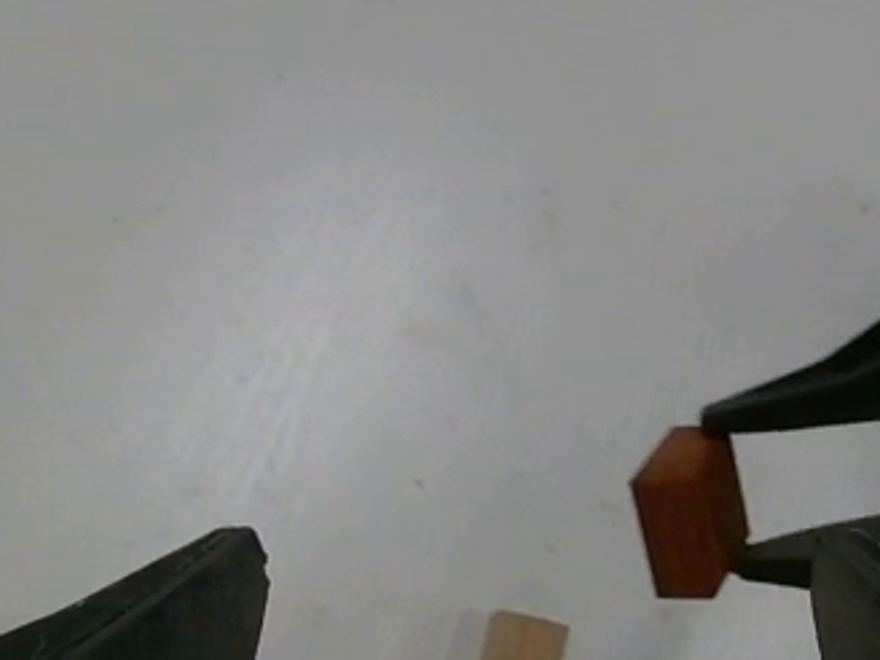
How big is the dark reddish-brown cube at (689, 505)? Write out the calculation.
True span ≈ 3.7 cm
Opposite edges: (674, 431), (709, 597)
Span in the image = √((709 − 674)² + (597 − 431)²) = 170 px
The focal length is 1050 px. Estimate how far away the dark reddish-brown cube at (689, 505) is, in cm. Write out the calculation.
Depth = focal length × true span / span in the image = 1050 × 3.7 / 170 = 22.9 cm
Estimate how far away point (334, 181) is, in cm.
48.5
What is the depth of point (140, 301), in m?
0.455
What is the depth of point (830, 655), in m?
0.139
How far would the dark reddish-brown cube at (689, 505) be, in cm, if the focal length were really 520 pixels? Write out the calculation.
Depth = focal length × true span / span in the image = 520 × 3.7 / 170 = 11.3 cm
